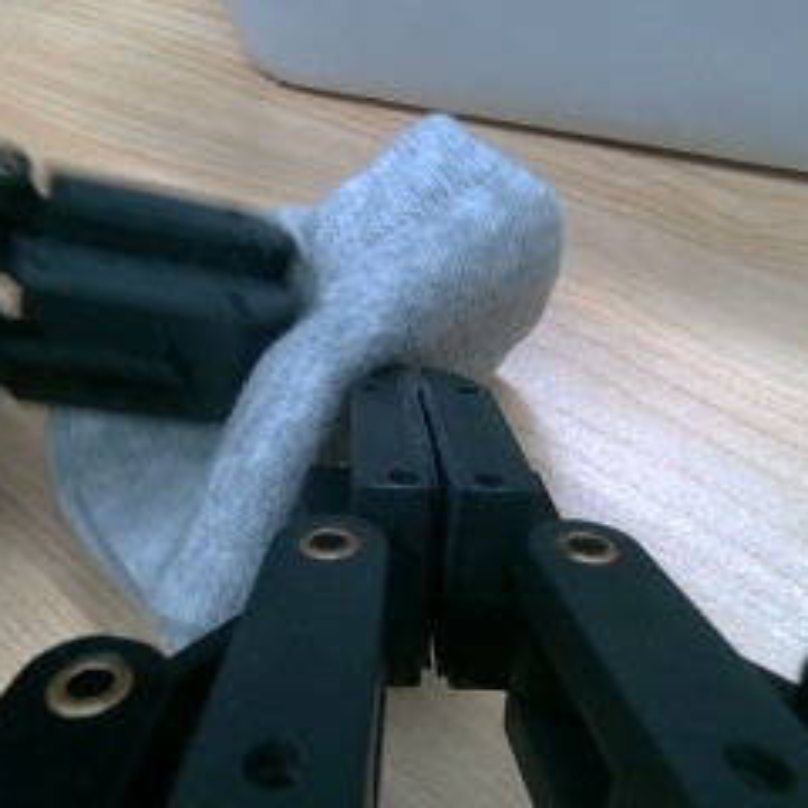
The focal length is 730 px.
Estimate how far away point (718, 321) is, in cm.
13.7
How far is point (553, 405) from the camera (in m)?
0.135
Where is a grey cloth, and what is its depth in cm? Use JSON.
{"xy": [429, 244], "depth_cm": 8.9}
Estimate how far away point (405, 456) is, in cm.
7.9
